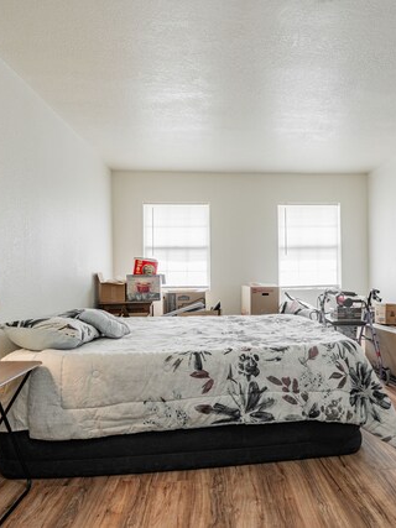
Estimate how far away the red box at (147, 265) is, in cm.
471.5
